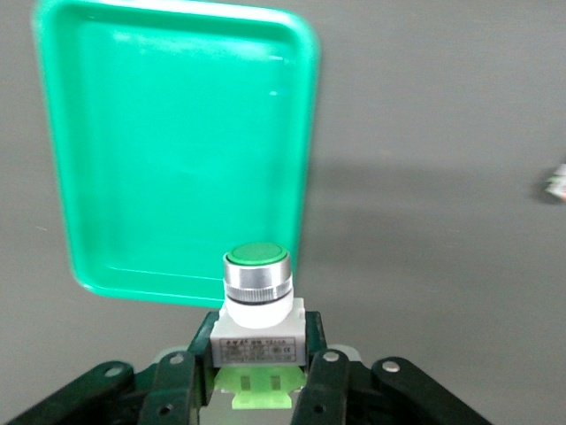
### What's the distance to the surface at (336, 366) from the camera position?
It's 11.2cm away.

### What's the distance from my viewpoint to the surface at (271, 235)?
Roughly 42.1cm from the viewpoint.

### What depth would a depth sensor at the camera report for the surface at (541, 177)?
Maybe 38.7cm.

### hey which is further back, the surface at (523, 336) or the surface at (415, 199)
The surface at (523, 336) is more distant.

### The surface at (98, 22) is how far from the camera?
It's roughly 34.0cm from the lens.

### Estimate the real-world distance between the surface at (271, 235) and the surface at (449, 84).
25.7cm or so.

